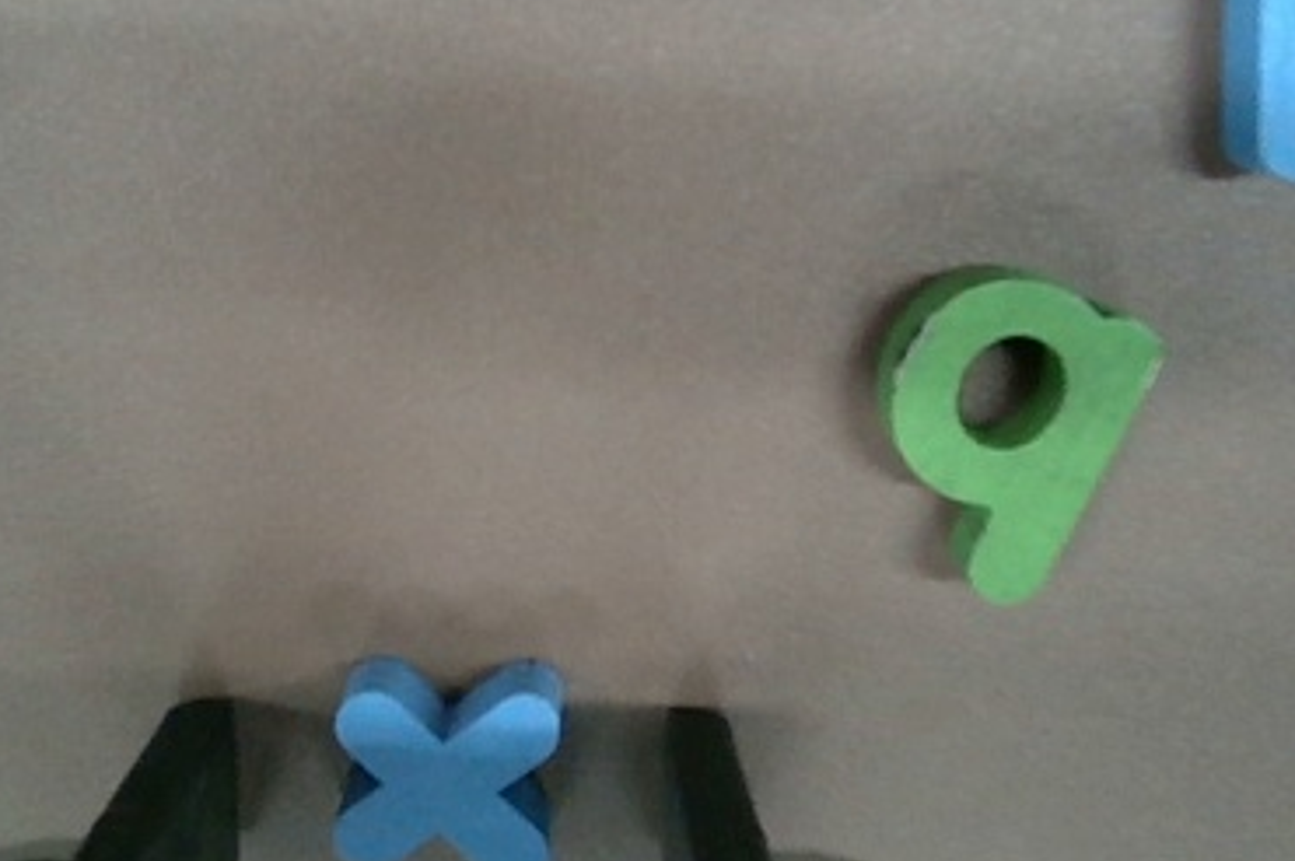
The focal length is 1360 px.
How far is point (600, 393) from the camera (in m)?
0.14
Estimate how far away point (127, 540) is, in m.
0.15
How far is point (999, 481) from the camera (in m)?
0.14
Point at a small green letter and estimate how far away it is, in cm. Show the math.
Position in the image: (1023, 474)
Edges: (880, 365), (1097, 479)
Size in pixels = √((1097 - 880)² + (479 - 365)²) = 245 px
Actual size ≈ 2.5 cm
Depth = focal length × actual size / size in pixels = 1360 × 2.5 / 245 = 13.9 cm
